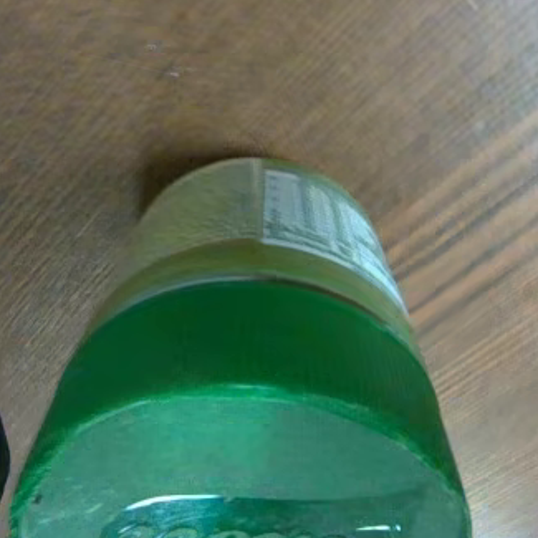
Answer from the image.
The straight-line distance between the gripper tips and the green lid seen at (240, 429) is 3 cm.
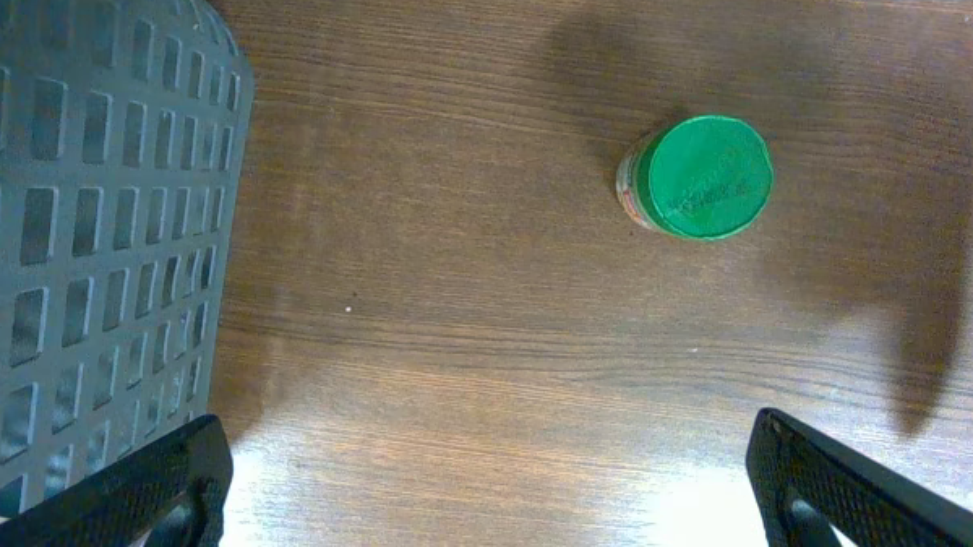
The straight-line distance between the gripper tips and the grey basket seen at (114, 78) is 22 cm.
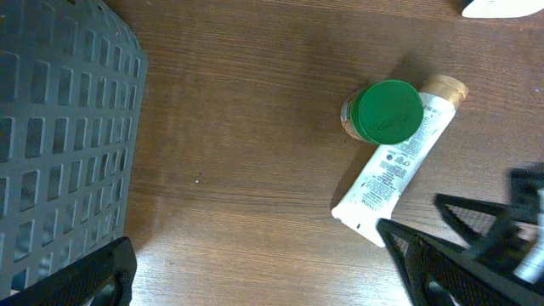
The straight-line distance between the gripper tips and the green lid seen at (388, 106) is 23 cm.
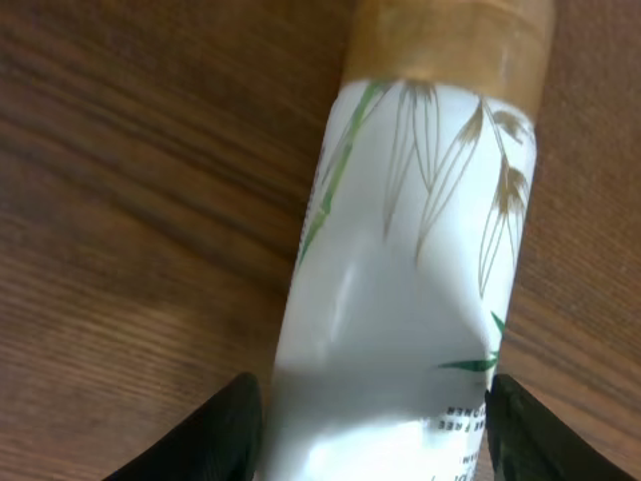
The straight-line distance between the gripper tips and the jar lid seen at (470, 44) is 8 cm.
